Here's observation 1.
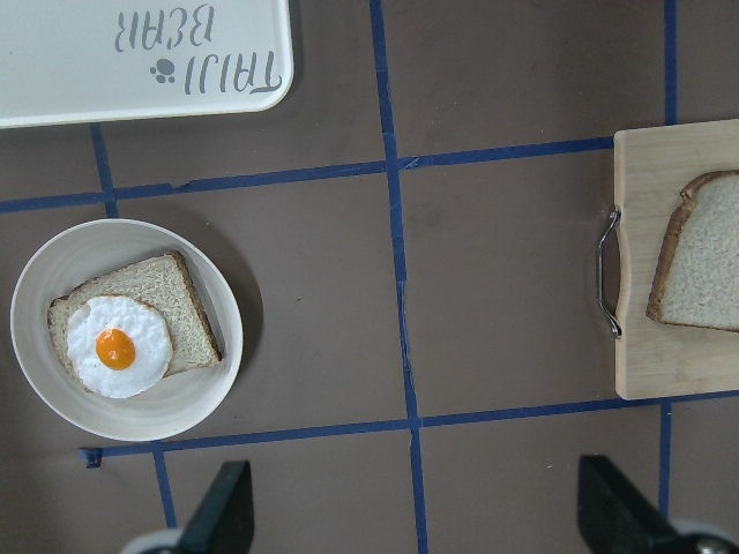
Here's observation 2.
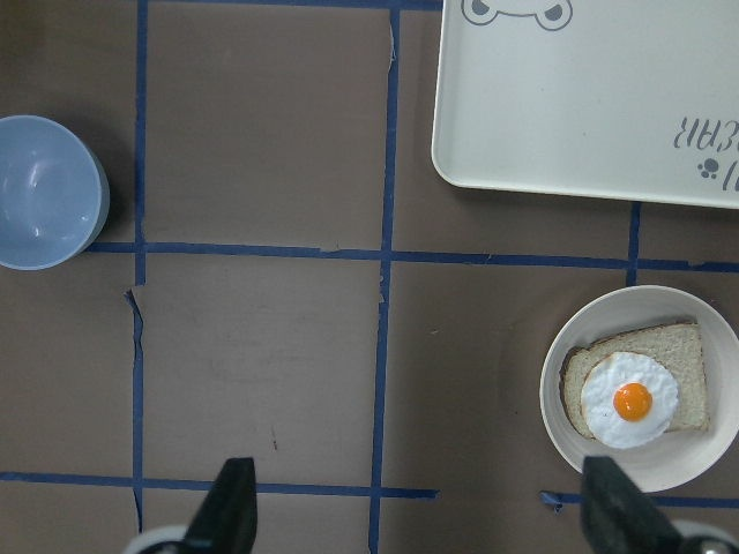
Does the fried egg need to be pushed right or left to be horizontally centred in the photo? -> left
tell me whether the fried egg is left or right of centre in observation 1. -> left
